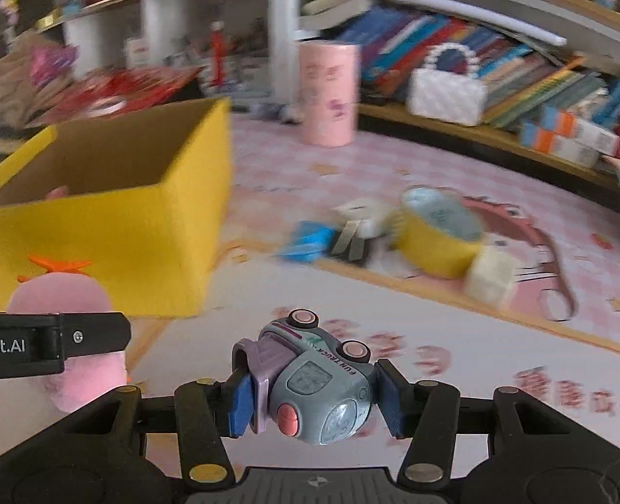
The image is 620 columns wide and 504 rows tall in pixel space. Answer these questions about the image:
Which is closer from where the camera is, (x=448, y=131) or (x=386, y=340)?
(x=386, y=340)

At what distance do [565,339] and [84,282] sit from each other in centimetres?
37.2

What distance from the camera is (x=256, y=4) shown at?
0.835m

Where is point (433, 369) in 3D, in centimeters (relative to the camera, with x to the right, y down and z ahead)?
(9.1, 8.5, 24.8)

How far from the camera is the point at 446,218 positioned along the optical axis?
366mm

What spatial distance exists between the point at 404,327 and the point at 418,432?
221mm

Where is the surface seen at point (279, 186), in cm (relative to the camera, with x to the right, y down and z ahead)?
(-3.8, -8.3, 45.7)

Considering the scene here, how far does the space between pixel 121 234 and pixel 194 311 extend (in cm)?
8.7

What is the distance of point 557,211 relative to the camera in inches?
17.67

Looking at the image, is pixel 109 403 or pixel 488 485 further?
pixel 109 403

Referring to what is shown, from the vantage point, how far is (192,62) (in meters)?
0.829

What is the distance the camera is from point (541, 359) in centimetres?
25.1

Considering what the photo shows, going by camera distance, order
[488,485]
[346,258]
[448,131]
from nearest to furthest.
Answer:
1. [488,485]
2. [346,258]
3. [448,131]

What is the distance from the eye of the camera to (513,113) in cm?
55.6

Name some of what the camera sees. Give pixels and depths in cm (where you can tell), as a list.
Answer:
- white block (490, 277): 28.8 cm
- white handbag (446, 87): 54.3 cm
- plush toy (63, 307)
- blue packet (308, 243): 33.3 cm
- pink cylinder (328, 93): 50.6 cm
- grey-blue toy truck (316, 386): 11.5 cm

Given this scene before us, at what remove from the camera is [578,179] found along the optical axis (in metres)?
0.517

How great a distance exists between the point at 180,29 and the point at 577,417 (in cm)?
112.1

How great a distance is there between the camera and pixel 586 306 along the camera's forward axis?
299 millimetres
